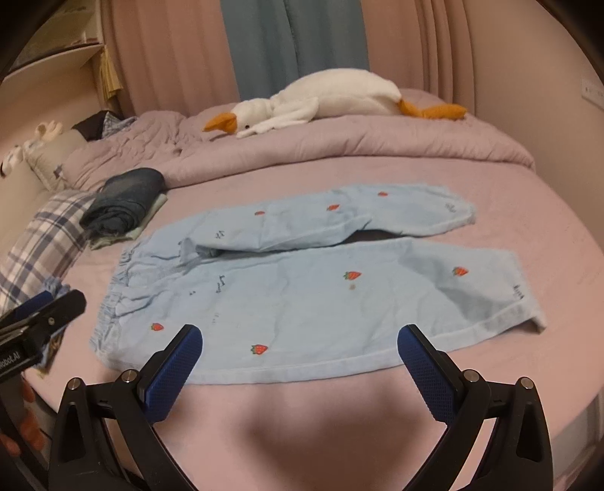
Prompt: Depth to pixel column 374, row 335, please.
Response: Around 224 mm.

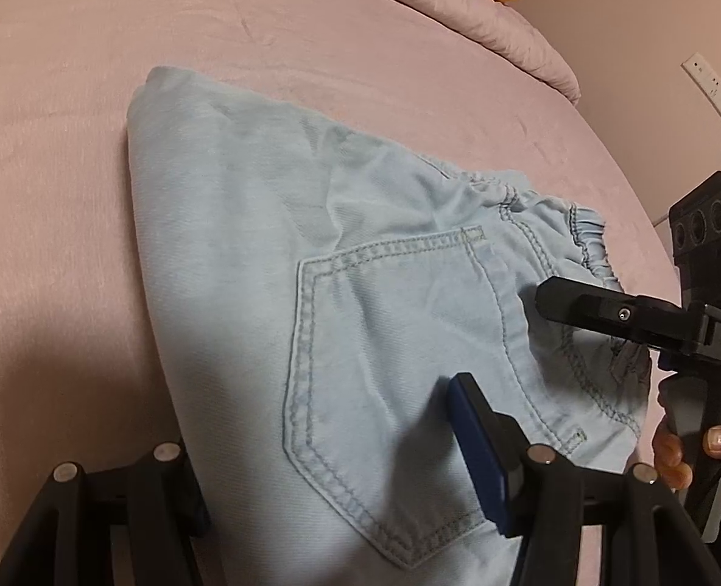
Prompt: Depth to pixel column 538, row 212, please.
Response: Around 182 mm.

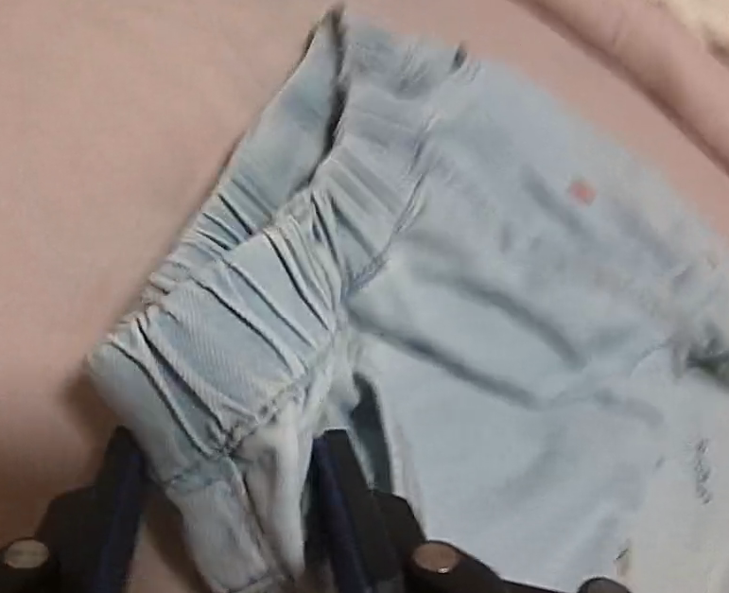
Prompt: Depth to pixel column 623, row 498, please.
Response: Around 193 mm.

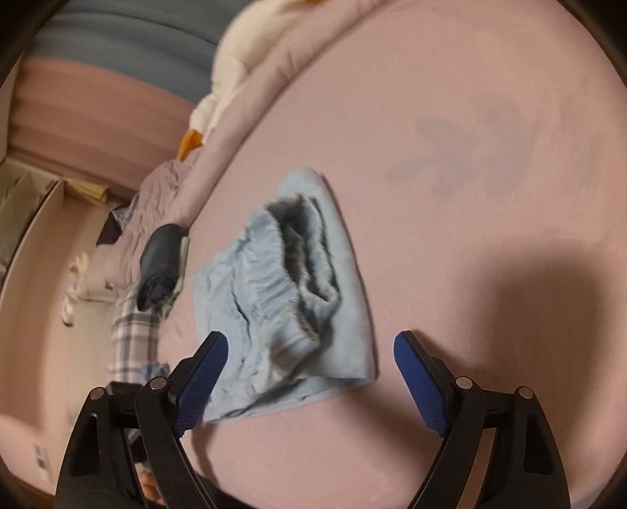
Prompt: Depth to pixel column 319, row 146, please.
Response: Around 230 mm.

